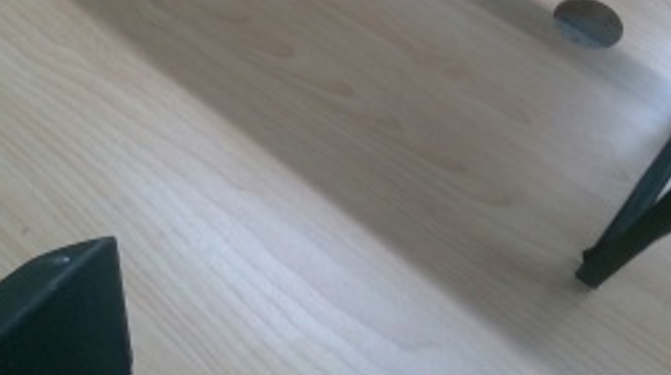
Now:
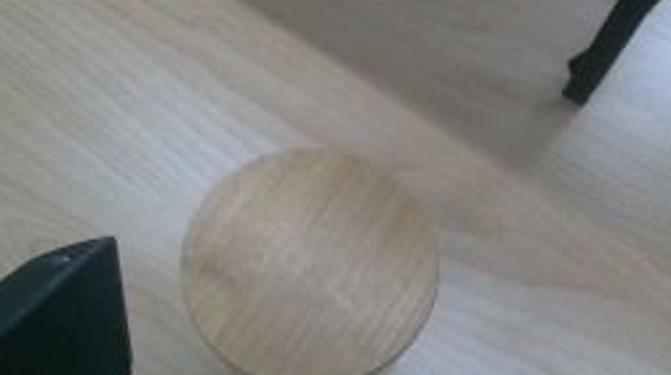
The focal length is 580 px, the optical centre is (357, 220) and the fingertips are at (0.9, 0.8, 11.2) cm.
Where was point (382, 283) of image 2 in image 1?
out of view
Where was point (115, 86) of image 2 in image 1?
[168, 246]
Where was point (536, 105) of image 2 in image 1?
[550, 284]
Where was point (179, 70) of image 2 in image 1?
[226, 233]
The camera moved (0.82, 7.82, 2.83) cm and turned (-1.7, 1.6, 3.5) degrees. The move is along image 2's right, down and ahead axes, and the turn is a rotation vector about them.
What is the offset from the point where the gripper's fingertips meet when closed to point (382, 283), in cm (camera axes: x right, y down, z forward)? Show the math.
In image 1: out of view, so can't triangulate
Depth by eye ≈ 15.2 cm
Right of the camera = (x - centre x) * depth / focal length = (382 - 357) * 15.2 / 580 = 0.7 cm
Down from the camera = (y - centre y) * depth / focal length = (283 - 220) * 15.2 / 580 = 1.7 cm
Offset = (right, down, depth) - fingertips = (0.7, 1.7, 15.2) - (0.9, 0.8, 11.2) = (-0.2, 0.9, 4.0) cm
Would closing now pinch that exact spot? no
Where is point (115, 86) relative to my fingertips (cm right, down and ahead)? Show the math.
In image 1: (168, 246)
Lens distortion: small
Corrected for the turn = (168, 246) rotated by (1.7, -1.6, -3.5) degrees = (152, 241)
Disparity in y = 241 - 86 = 155 px
Pixels from centre = 241 - 220 = 21 px
Depth = (focal length * move down - pixels from centre * move ahead) / disparity = (580 * 7.82 - 21 * 2.83) / 155 = (4535.6 - 59.43) / 155 = 4476.17 / 155 = 28.9 cm
Right of the camera = (x - centre x) * depth / focal length = (115 - 357) * 28.9 / 580 = -12.1 cm
Down from the camera = (y - centre y) * depth / focal length = (86 - 220) * 28.9 / 580 = -6.7 cm
Offset = (right, down, depth) - fingertips = (-12.1, -6.7, 28.9) - (0.9, 0.8, 11.2) = (-13.0, -7.5, 17.7) cm
Would closing now pinch that exact spot? no
